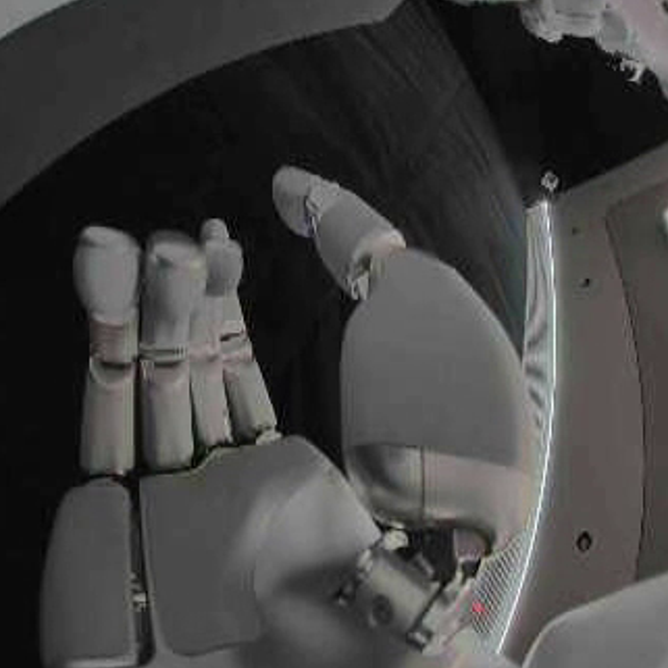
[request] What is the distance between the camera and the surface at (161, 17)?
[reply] 13.1 centimeters
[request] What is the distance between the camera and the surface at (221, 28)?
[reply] 20.1 centimeters
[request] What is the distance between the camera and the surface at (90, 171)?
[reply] 18.8 centimeters
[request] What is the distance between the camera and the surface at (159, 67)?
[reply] 18.0 centimeters
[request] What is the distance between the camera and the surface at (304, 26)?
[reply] 33.3 centimeters
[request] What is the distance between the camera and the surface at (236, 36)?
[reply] 23.3 centimeters
